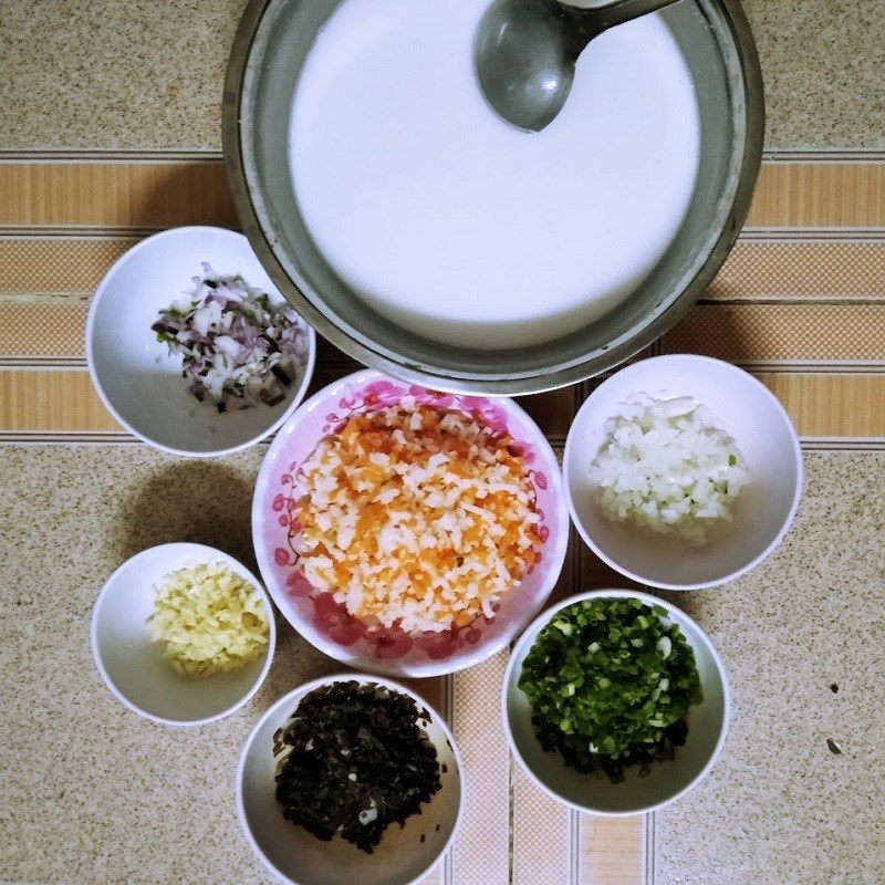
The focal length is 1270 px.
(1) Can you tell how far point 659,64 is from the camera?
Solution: Roughly 548 mm
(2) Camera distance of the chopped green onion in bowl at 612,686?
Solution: Roughly 606 mm
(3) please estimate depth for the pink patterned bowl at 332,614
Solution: Roughly 613 mm
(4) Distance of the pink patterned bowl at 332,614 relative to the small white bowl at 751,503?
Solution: Roughly 210 mm
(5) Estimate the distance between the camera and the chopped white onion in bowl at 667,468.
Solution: Roughly 613 mm
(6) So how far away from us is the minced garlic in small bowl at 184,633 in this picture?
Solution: Roughly 623 mm
